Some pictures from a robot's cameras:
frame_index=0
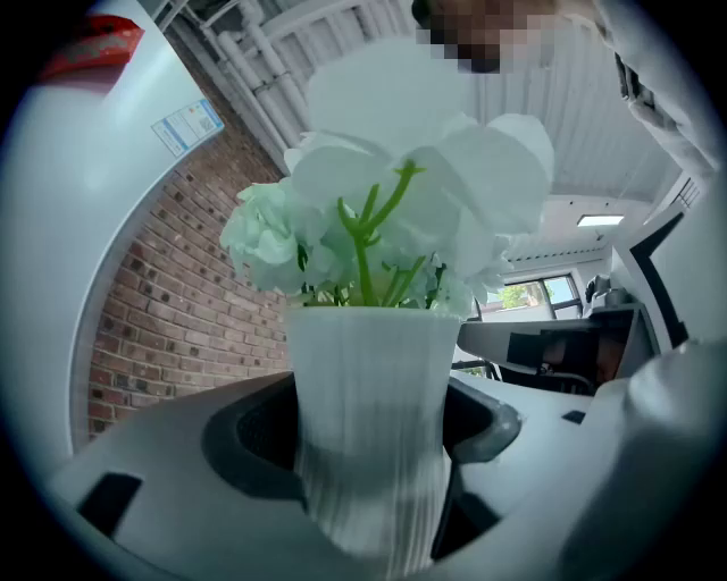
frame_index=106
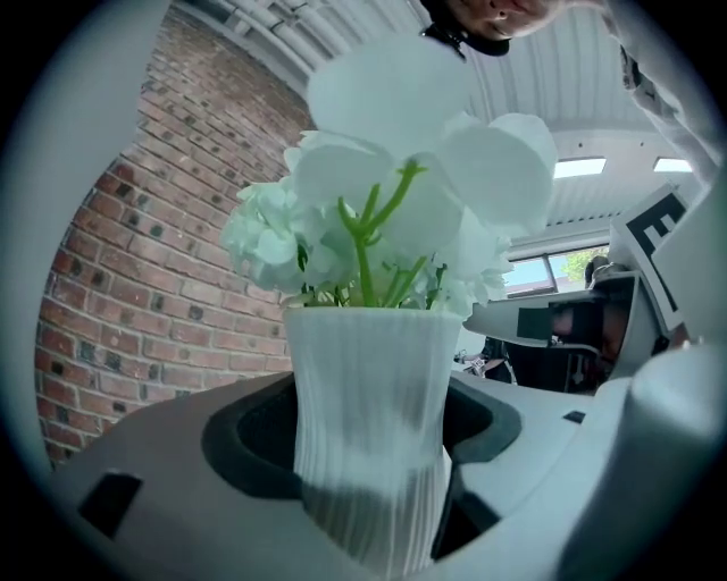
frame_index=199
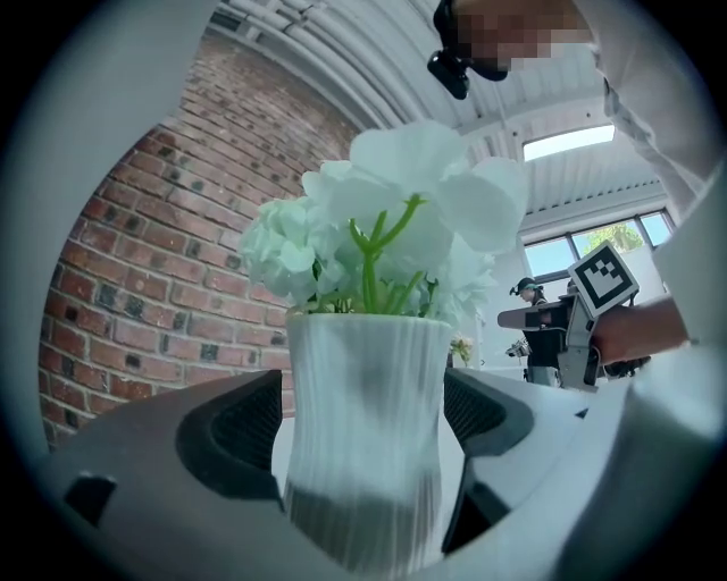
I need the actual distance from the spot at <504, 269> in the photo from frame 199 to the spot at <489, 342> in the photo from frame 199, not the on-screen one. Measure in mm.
Between the spot at <504, 269> in the photo from frame 199 and the spot at <489, 342> in the photo from frame 199, the distance is 1137 mm.
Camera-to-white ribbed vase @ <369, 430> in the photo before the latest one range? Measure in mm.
The white ribbed vase @ <369, 430> in the photo before the latest one is at a depth of 61 mm.
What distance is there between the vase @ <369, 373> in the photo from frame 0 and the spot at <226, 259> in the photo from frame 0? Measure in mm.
The real-world distance between the vase @ <369, 373> in the photo from frame 0 and the spot at <226, 259> in the photo from frame 0 is approximately 1004 mm.
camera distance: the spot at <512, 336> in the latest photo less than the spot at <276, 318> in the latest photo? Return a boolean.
False
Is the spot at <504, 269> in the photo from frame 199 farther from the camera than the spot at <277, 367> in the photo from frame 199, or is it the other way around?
Checking the spot at <504, 269> in the photo from frame 199 against the spot at <277, 367> in the photo from frame 199, the farther from the camera turns out to be the spot at <504, 269> in the photo from frame 199.
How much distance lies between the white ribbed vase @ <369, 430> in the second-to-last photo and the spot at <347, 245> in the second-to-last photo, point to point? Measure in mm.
The estimated distance from the spot at <347, 245> in the second-to-last photo to the white ribbed vase @ <369, 430> in the second-to-last photo is 82 mm.
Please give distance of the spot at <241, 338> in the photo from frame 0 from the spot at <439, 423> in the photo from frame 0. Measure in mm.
The estimated distance from the spot at <439, 423> in the photo from frame 0 to the spot at <241, 338> in the photo from frame 0 is 1007 mm.
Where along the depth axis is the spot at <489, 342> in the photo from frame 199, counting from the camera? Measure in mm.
The distance between the lens and the spot at <489, 342> in the photo from frame 199 is 1975 mm.
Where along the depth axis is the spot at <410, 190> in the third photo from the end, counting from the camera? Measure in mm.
The z-distance from the camera to the spot at <410, 190> in the third photo from the end is 67 mm.
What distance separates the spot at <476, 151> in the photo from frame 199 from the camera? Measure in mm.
The spot at <476, 151> in the photo from frame 199 is at a depth of 1405 mm.
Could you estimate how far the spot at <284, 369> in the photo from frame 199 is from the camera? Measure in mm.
The camera sees the spot at <284, 369> in the photo from frame 199 at a depth of 443 mm.
